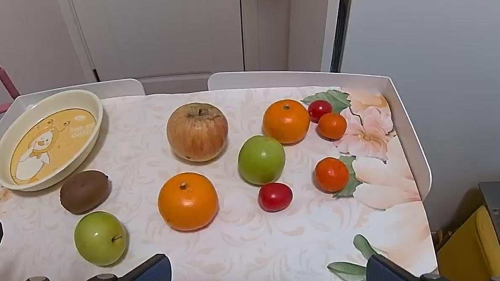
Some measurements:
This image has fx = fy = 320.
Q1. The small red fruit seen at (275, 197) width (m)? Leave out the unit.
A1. 0.036

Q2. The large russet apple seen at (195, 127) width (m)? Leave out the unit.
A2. 0.072

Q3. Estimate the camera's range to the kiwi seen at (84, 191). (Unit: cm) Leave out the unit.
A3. 32.1

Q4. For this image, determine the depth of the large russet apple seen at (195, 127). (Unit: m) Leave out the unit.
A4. 0.337

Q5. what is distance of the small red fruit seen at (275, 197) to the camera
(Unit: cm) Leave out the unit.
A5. 32.9

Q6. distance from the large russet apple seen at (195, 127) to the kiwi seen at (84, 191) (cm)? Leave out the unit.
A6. 15.3

